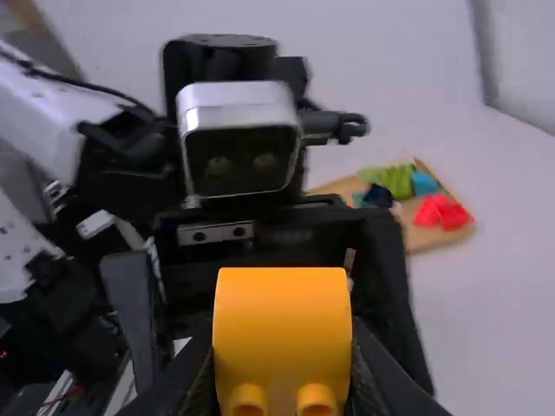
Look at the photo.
What is the distance between the camera and the spot at pixel (110,190)?
232 mm.
What is the distance between the camera and the spot at pixel (70,335)?
381 mm.
What is the distance between the camera and the spot at pixel (397,273)?
155 mm.
What is the distance between the camera and the spot at pixel (35,67)?
242 mm.
